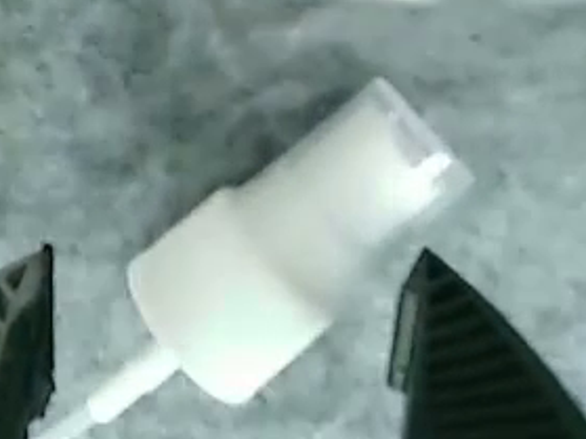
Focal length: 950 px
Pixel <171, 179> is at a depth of 13 cm.
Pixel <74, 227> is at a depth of 13 cm.
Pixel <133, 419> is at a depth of 15 cm.
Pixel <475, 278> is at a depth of 15 cm.
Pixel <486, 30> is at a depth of 13 cm.
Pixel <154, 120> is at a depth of 13 cm.
